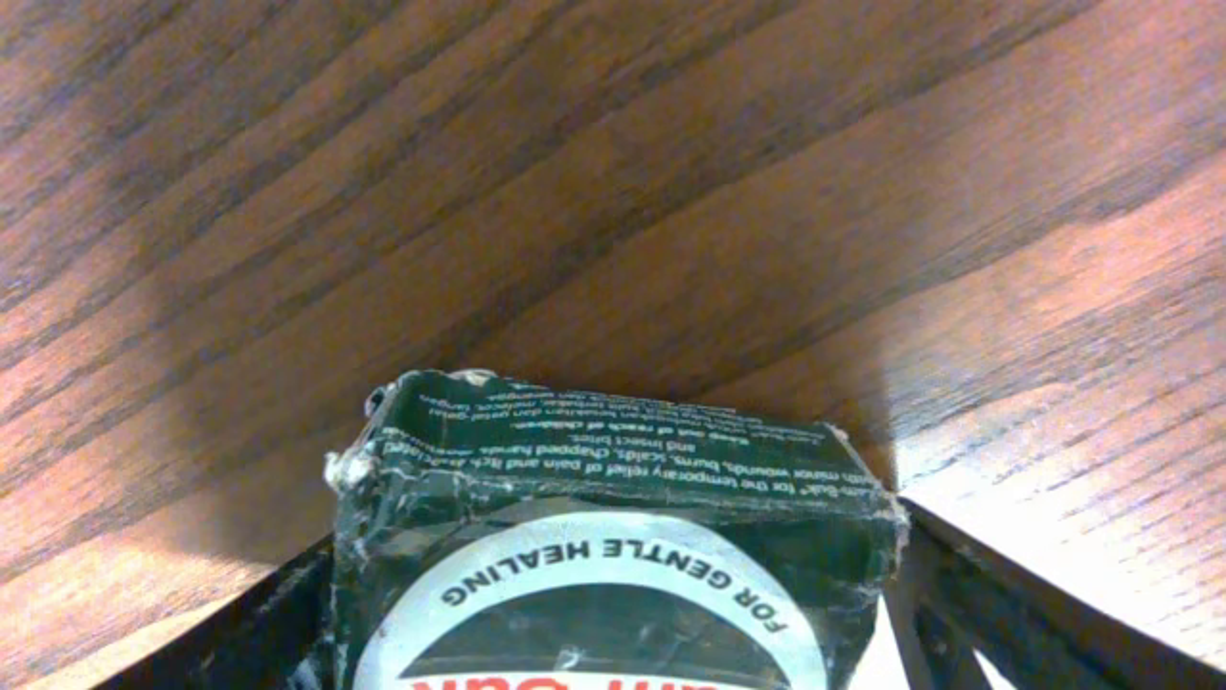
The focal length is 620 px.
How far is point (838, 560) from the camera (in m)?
0.068
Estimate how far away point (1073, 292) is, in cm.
8.6
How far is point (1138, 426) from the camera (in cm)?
9.3
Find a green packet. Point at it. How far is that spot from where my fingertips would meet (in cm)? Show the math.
Where the fingertips would meet: at (606, 570), depth ~ 9.5 cm
Green packet: at (610, 543), depth ~ 6.7 cm
Forward = object depth - fingertip depth = 6.7 - 9.5 = -2.8 cm
Right of the fingertips ~ 0.0 cm
Down from the fingertips ~ -1.3 cm
Straight-line distance = sqrt(forward**2 + right**2 + down**2) = sqrt((-2.8)**2 + 0.0**2 + (-1.3)**2) = 3.1 cm
